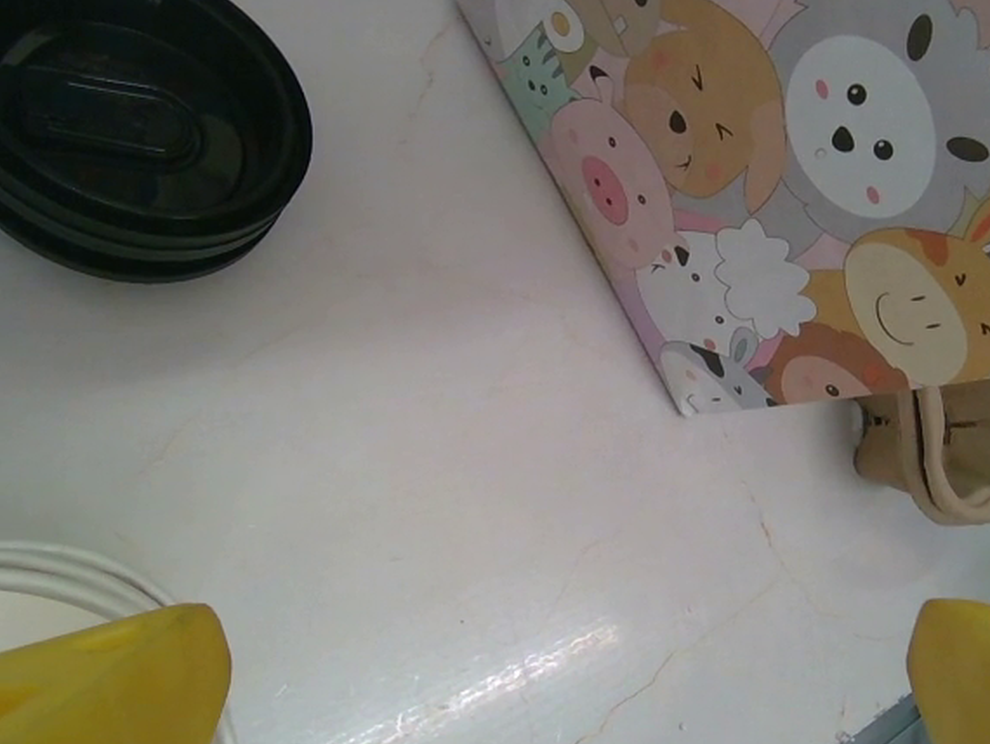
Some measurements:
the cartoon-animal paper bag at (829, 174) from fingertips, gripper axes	Right 0.073 meters, up 0.042 meters, forward 0.126 meters
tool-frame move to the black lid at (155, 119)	Left 0.121 meters, up 0.056 meters, forward 0.144 meters
